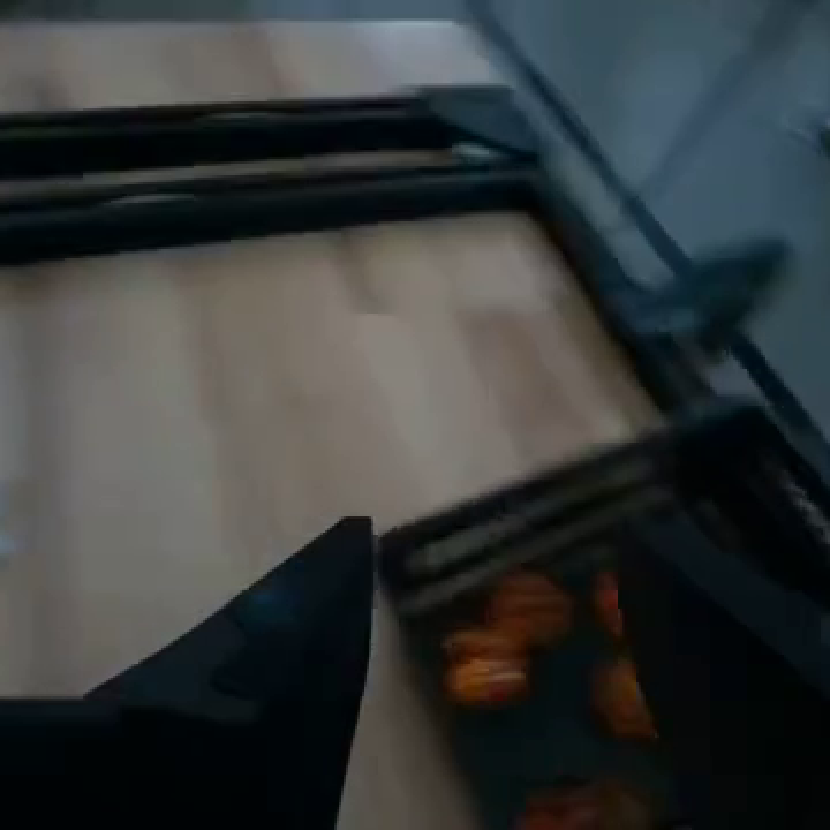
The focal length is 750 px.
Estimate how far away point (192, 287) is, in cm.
30.6
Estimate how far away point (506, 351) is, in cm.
31.7
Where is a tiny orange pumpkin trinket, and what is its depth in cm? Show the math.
Location: (531, 607)
Endpoints: (494, 589), (568, 626)
Size in pixels = √((568 − 494)² + (626 − 589)²) = 83 px
Physical size ≈ 2.8 cm
Distance = focal length × physical size / size in pixels = 750 × 2.8 / 83 = 25.3 cm
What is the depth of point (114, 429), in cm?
26.1
